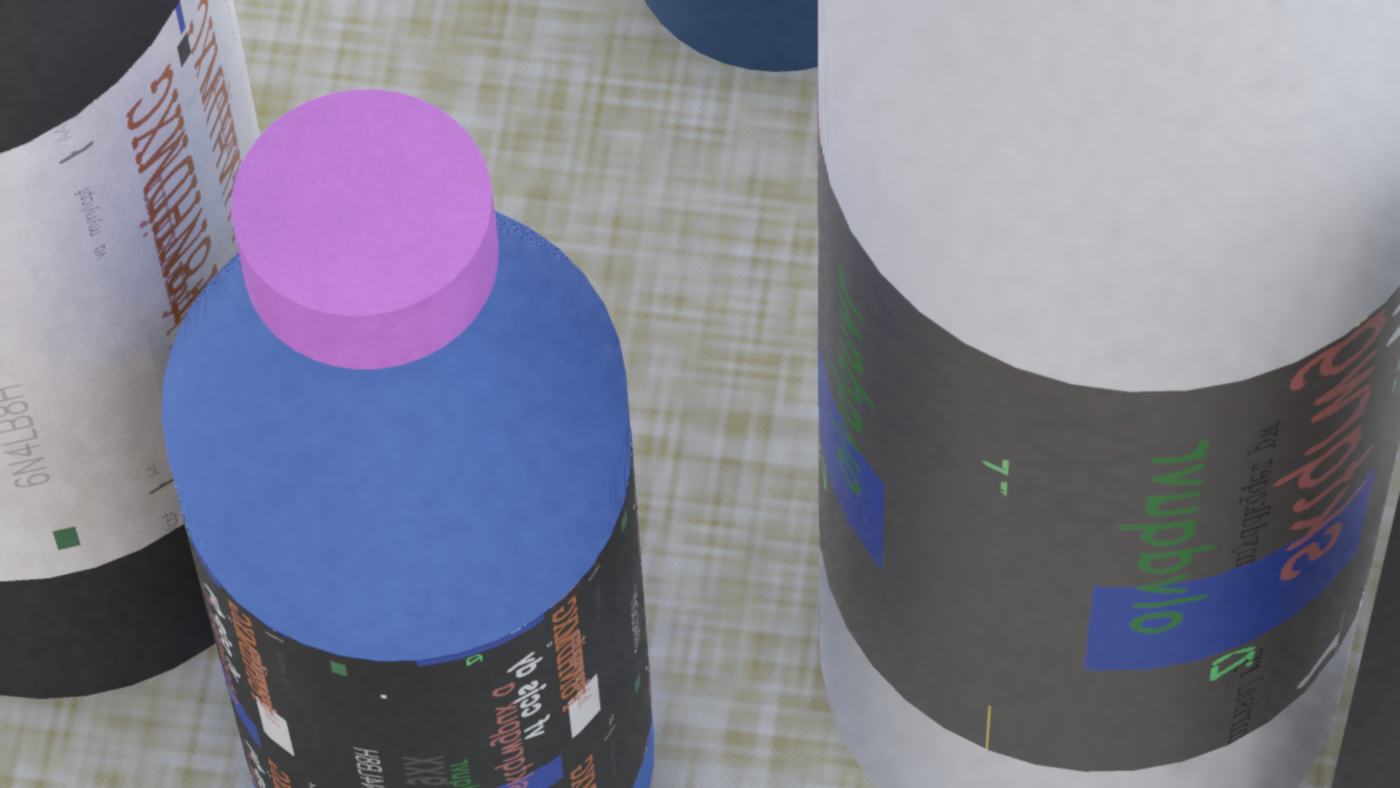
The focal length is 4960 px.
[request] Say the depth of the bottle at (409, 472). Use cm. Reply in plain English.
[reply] The camera is separated from the bottle at (409, 472) by 58.8 centimeters.
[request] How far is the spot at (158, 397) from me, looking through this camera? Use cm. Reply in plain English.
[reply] Measured from the camera, the spot at (158, 397) is 65.2 centimeters away.
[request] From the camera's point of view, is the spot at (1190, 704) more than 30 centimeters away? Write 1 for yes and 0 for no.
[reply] 1
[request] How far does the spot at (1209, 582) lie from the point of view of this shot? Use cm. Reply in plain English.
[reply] The z-distance from the camera to the spot at (1209, 582) is 61.4 centimeters.
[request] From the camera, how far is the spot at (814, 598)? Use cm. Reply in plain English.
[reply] The picture puts the spot at (814, 598) at a depth of 72.1 centimeters.
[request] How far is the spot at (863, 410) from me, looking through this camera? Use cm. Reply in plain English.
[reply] The estimated depth of the spot at (863, 410) from the camera is 61.1 centimeters.
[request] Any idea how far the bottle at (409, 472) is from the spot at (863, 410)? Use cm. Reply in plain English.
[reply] Going straight from the bottle at (409, 472) to the spot at (863, 410) covers 6.0 centimeters.
